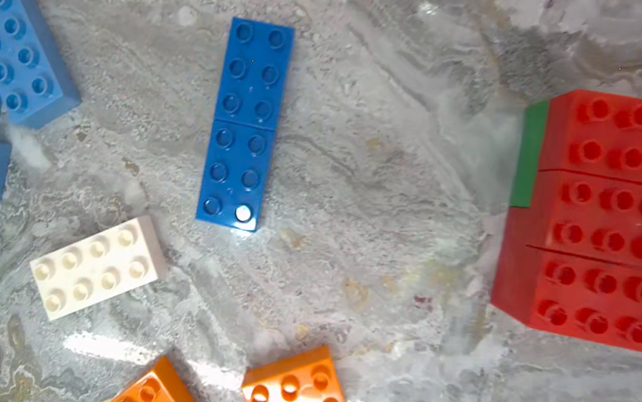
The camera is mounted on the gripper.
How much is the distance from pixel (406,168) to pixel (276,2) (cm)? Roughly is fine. 11 cm
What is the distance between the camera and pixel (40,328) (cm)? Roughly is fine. 22 cm
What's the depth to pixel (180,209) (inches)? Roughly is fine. 9 in
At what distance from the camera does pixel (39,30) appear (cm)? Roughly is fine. 21 cm
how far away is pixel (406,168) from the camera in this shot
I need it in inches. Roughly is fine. 9 in
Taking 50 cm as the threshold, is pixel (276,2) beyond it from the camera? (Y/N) N
